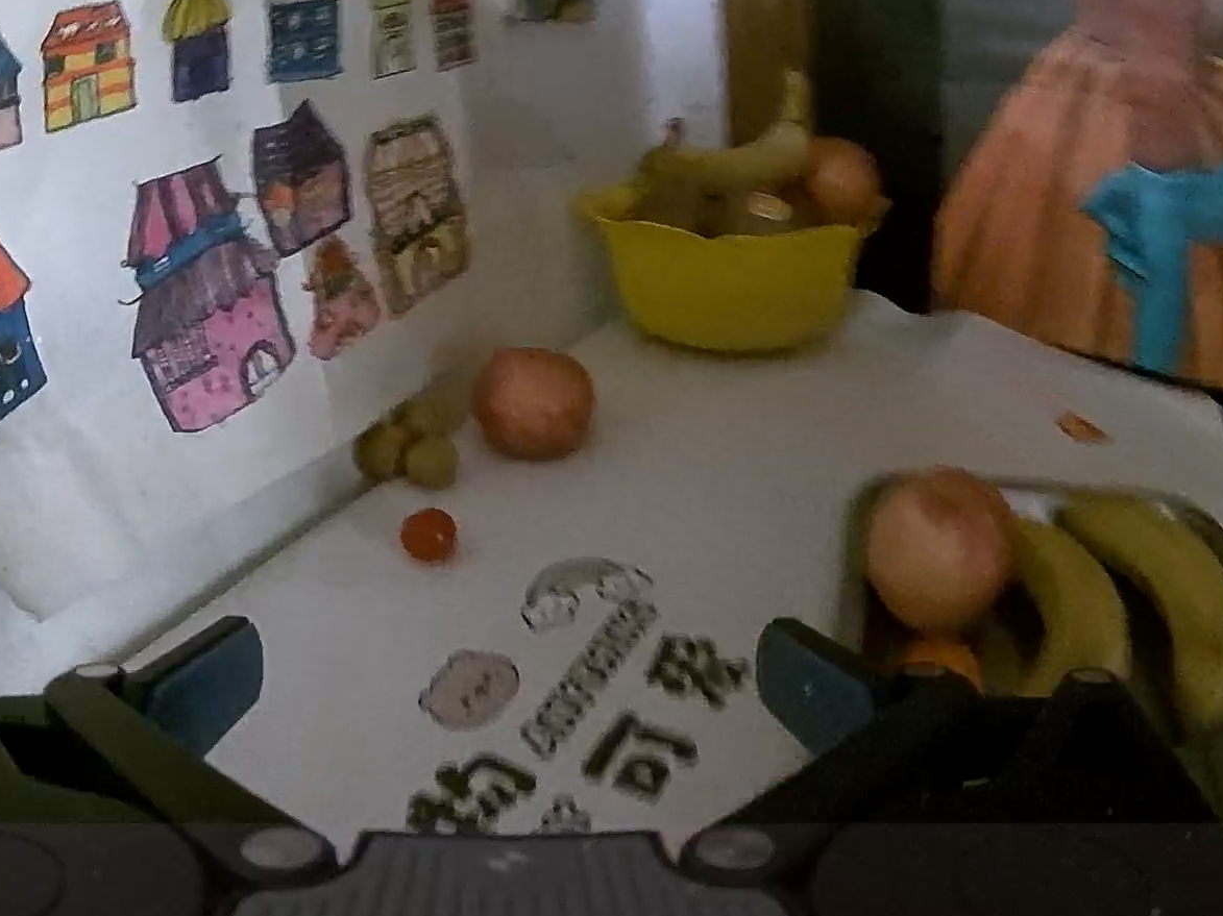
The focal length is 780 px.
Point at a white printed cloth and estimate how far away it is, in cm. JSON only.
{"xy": [607, 685], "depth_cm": 27.4}
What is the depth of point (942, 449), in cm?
38.5
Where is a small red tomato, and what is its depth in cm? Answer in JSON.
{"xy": [430, 536], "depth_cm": 34.4}
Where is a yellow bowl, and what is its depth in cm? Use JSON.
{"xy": [732, 278], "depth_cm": 45.3}
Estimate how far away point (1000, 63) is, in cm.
58.7
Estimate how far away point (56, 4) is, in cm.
21.7
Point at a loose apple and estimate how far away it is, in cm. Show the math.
Location: (536, 403)
Endpoints: (471, 404), (595, 404)
Size in the image = 595 − 471 = 124 px
Actual size ≈ 6.7 cm
Distance = focal length × actual size ÷ size in the image = 780 × 6.7 ÷ 124 = 42.1 cm
